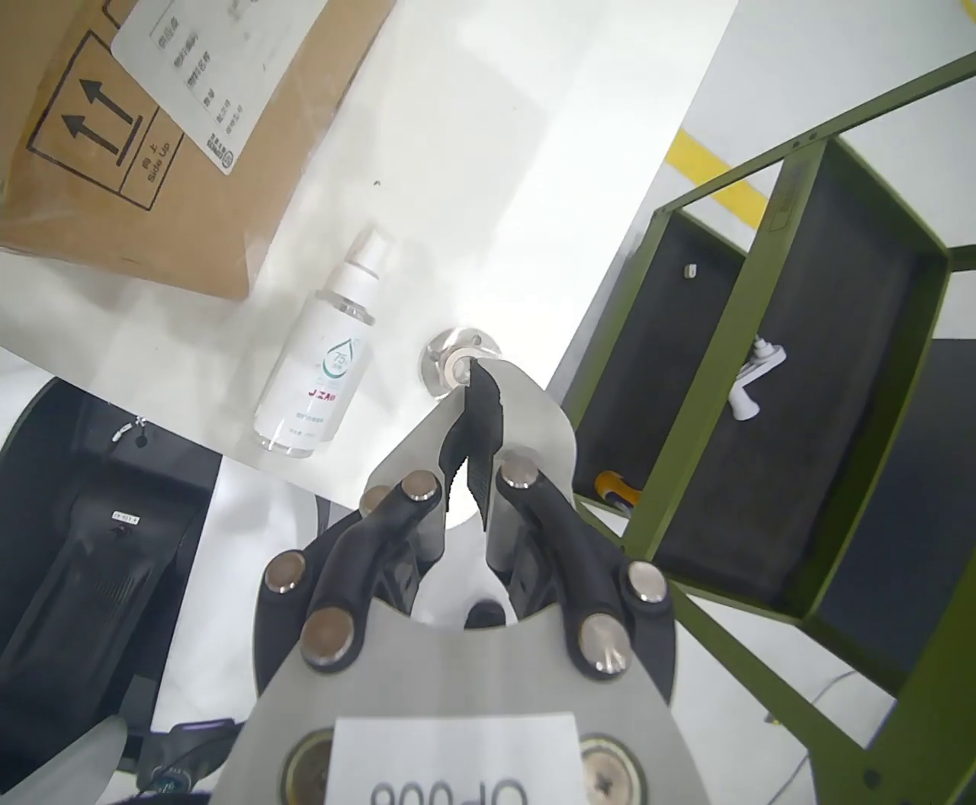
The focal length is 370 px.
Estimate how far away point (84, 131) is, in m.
0.087
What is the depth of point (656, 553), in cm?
53.6
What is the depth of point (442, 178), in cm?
23.6
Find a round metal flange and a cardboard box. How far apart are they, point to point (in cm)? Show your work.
Round metal flange: pixel (445, 359), depth ≈ 23.7 cm
Cardboard box: pixel (147, 208), depth ≈ 12.3 cm
Difference across the image ≈ 10.6 cm
Depth difference = 23.7 - 12.3 = 11.4 cm
Distance = √(difference across the image² + depth difference²) = √(10.6² + 11.4²) = 15.6 cm
